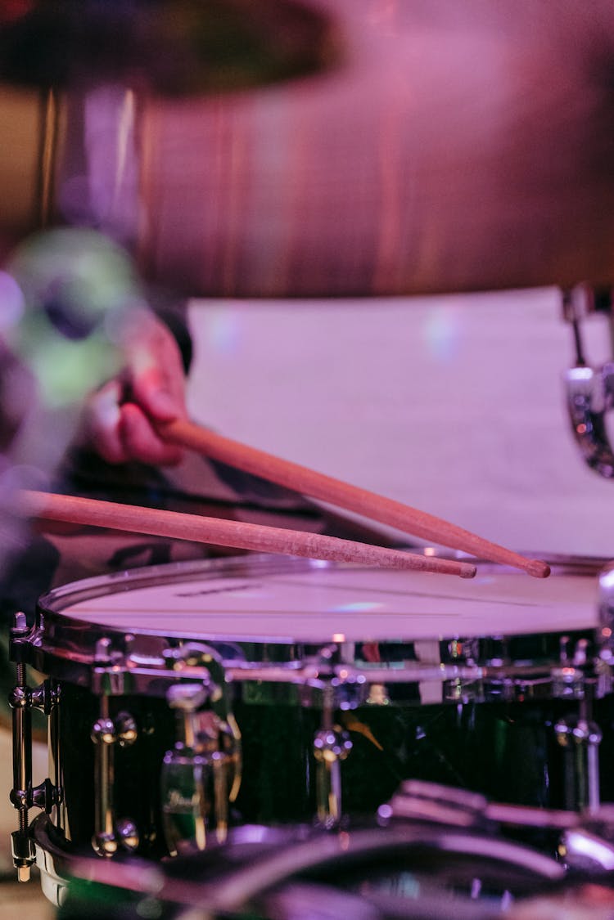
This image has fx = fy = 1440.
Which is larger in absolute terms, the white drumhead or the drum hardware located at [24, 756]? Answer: The white drumhead
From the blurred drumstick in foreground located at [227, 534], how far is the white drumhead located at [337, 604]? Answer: 11.4 cm
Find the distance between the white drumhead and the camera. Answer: 92.6 cm
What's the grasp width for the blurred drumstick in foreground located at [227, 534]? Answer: 1.3 cm
